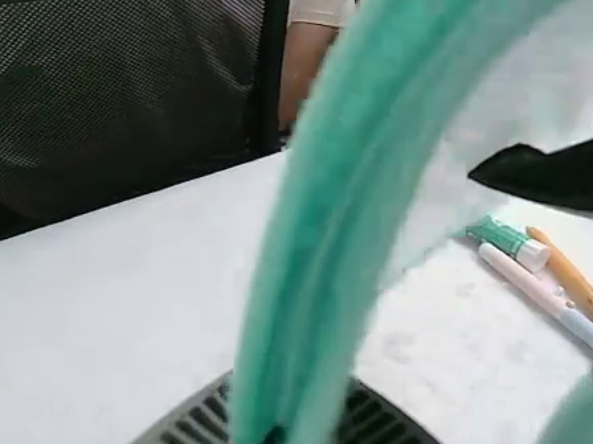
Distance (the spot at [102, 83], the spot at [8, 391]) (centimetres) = 36
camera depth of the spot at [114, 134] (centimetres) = 69
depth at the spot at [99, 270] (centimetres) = 49
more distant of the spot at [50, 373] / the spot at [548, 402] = spot at [50, 373]
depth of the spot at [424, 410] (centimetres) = 33
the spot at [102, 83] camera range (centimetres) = 64
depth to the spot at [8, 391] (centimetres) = 39
